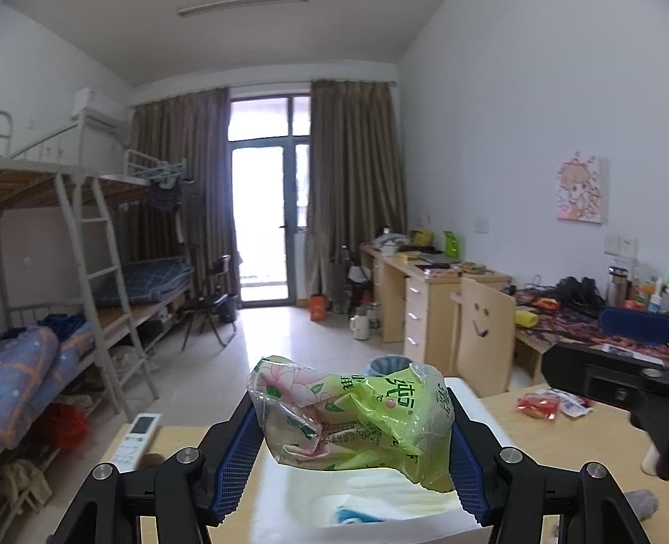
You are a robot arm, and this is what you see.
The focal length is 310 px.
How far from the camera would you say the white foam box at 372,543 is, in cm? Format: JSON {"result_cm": 11.3}
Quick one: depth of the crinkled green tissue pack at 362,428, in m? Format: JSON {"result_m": 0.087}
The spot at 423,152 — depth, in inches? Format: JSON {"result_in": 115.8}
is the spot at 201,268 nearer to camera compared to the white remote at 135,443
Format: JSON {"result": false}
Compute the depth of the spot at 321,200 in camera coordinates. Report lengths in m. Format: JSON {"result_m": 3.478}
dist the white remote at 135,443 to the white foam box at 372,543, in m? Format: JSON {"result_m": 0.418}
